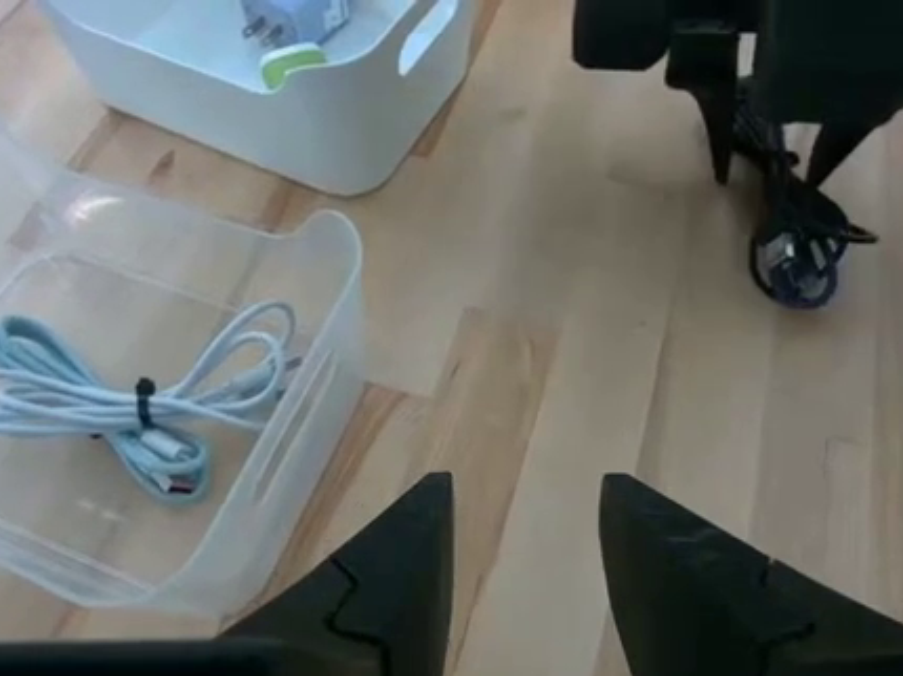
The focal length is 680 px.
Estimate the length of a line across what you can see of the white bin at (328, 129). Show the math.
Actual size ≈ 17.8 cm
Edges: (101, 97), (446, 97)
Size in the image = 446 - 101 = 345 px
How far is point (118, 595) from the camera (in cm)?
25.0
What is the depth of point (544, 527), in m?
0.265
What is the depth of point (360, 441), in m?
0.277
